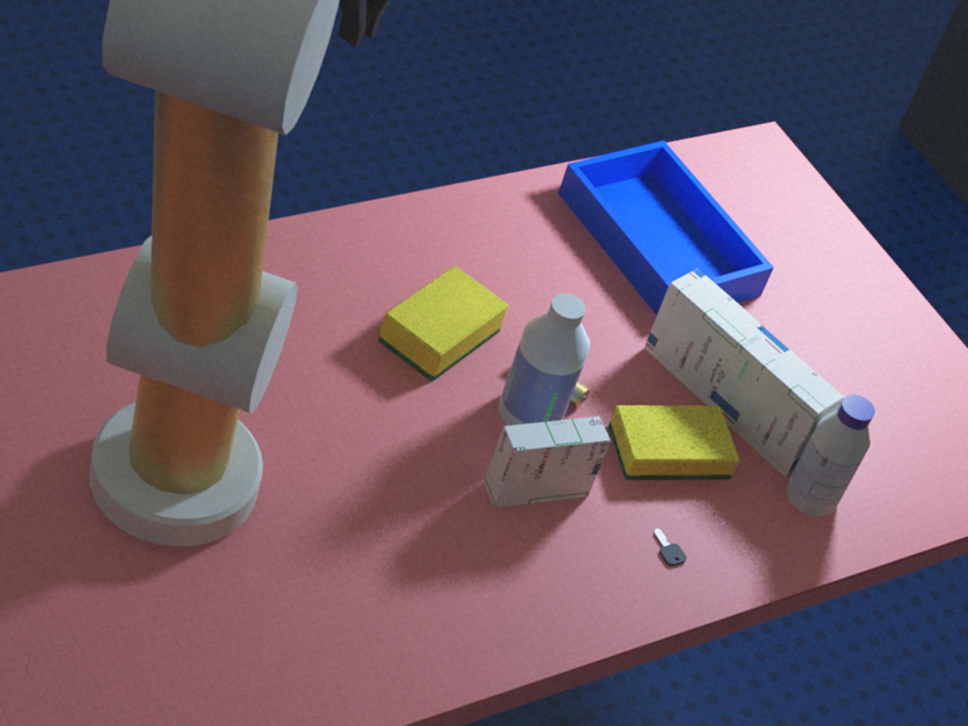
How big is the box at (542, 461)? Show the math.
True size: about 9.9 cm
Endpoints: (489, 468), (604, 454)
Size in pixels = sqrt((604 - 489)^2 + (468 - 454)^2) = 116 px
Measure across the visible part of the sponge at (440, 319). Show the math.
True size: about 7.4 cm
Endpoints: (419, 290), (467, 356)
Size in pixels = sqrt((467 - 419)^2 + (356 - 290)^2) = 82 px
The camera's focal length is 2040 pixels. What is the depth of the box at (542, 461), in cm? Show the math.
Depth = focal length * true size / size in pixels = 2040 * 9.9 / 116 = 174.1 cm
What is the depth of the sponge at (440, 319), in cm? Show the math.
Depth = focal length * true size / size in pixels = 2040 * 7.4 / 82 = 184.1 cm
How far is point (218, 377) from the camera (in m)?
1.521
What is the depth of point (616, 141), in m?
3.410
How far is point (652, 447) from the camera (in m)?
1.810
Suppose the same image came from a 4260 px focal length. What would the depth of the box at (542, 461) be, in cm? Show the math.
Depth = focal length * true size / size in pixels = 4260 * 9.9 / 116 = 363.6 cm
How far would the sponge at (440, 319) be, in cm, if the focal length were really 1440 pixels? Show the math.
Depth = focal length * true size / size in pixels = 1440 * 7.4 / 82 = 130.0 cm
